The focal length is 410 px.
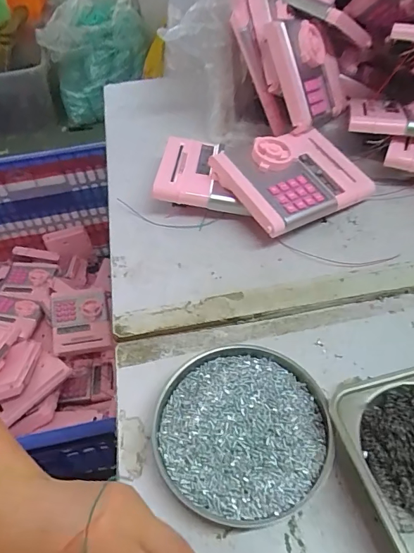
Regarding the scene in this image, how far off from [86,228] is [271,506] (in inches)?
45.67

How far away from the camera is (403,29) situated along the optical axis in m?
0.49

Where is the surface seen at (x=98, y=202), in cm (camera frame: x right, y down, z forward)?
(-33.4, -23.0, 126.0)

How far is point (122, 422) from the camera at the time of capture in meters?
0.34

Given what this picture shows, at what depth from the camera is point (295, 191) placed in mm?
465

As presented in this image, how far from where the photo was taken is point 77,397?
3.075 feet

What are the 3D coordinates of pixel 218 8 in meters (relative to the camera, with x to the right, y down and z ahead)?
(0.014, -0.324, 0.494)

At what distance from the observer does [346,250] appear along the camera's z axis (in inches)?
17.97

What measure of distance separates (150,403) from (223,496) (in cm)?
9.9

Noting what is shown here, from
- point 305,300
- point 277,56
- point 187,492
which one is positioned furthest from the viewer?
point 277,56

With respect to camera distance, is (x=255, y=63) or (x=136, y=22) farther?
(x=136, y=22)

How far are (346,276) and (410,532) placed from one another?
0.787 feet

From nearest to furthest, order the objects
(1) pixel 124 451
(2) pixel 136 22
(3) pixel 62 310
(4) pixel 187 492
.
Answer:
(4) pixel 187 492, (1) pixel 124 451, (3) pixel 62 310, (2) pixel 136 22

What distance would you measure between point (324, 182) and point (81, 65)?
191.1 centimetres

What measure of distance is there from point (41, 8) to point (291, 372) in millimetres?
2415

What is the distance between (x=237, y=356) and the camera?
0.36 metres

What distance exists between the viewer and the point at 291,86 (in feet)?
1.68

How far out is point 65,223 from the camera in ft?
4.23

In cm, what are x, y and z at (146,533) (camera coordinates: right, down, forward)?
(-3.2, 13.7, 21.7)

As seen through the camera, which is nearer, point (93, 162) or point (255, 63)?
point (255, 63)

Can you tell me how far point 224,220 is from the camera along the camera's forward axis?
1.635ft

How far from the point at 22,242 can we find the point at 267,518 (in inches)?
48.60

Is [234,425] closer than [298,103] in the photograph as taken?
Yes
